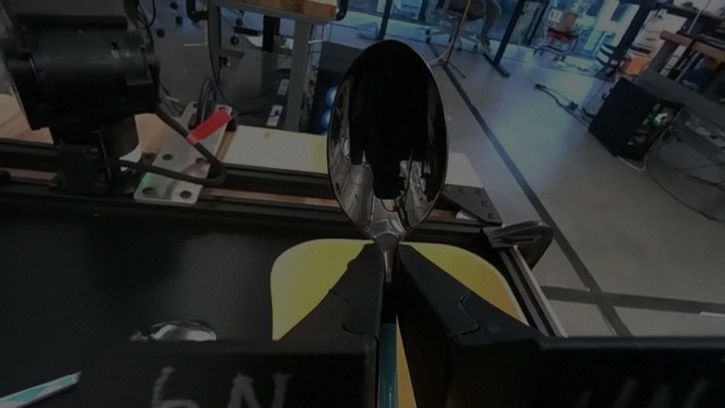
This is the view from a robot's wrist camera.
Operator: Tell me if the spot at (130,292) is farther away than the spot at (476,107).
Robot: No
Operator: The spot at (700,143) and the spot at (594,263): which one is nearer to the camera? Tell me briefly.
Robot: Looks like the spot at (594,263).
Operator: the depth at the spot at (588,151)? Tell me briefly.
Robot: Its depth is about 2.8 m.
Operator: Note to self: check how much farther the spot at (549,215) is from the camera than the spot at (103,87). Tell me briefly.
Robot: Approximately 1.7 m.
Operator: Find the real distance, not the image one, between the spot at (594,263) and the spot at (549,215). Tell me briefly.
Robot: It comes to 0.3 m.
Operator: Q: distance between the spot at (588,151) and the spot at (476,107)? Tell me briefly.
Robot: Best guess: 0.9 m.
